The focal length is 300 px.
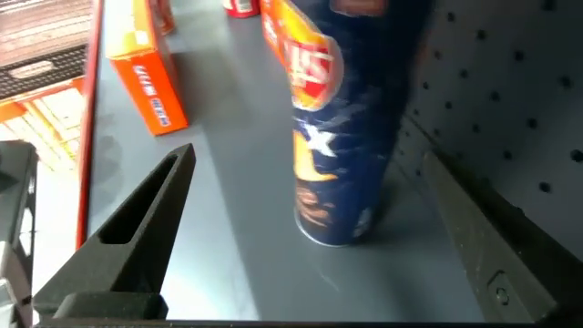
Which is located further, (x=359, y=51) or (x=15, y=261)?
(x=15, y=261)

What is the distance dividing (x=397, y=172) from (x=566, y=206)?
0.441ft

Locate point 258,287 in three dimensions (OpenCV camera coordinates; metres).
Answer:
(-0.024, 0.097, 0.233)

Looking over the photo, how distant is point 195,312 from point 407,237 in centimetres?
17.6

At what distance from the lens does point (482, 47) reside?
0.546 feet

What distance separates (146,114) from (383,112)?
0.869 feet

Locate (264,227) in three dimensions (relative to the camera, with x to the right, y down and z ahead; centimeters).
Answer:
(-2.2, 5.7, 26.5)

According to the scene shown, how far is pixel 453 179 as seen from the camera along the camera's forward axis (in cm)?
9.9

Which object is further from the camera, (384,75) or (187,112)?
(187,112)

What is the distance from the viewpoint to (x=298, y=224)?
264 mm

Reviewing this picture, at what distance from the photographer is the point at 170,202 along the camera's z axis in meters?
0.097

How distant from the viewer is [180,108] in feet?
1.065

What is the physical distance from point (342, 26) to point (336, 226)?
14.3 cm

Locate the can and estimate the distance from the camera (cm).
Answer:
(342, 137), 14.1 cm

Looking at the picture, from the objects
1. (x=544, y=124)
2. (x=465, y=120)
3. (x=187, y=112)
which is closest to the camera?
(x=544, y=124)

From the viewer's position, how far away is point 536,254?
0.073m

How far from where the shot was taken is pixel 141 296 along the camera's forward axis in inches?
2.51

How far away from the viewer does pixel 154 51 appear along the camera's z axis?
270 millimetres
